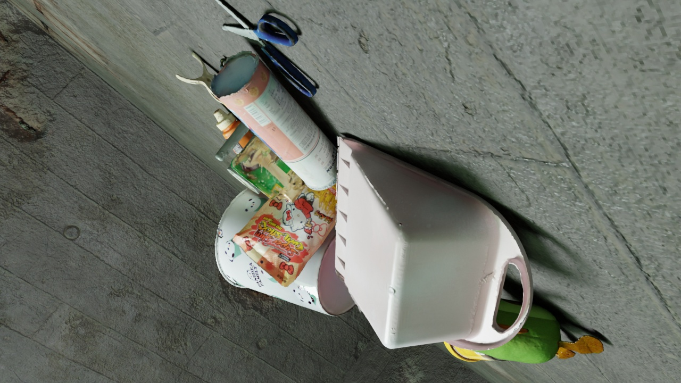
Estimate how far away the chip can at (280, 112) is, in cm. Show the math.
Opposite edges: (221, 67), (336, 182)
True span parallel to the image plane ≈ 21.0 cm
Span in pixels = √((336 − 221)² + (182 − 67)²) = 163 px
Focal length ≈ 490 px
Depth = focal length × true span ÷ span in pixels = 490 × 21.0 ÷ 163 = 63.1 cm
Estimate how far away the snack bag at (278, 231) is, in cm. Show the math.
Opposite edges: (331, 188), (261, 268)
True span parallel to the image plane ≈ 18.1 cm
Span in pixels = √((331 − 261)² + (268 − 188)²) = 106 px
Depth = focal length × true span ÷ span in pixels = 490 × 18.1 ÷ 106 = 83.7 cm
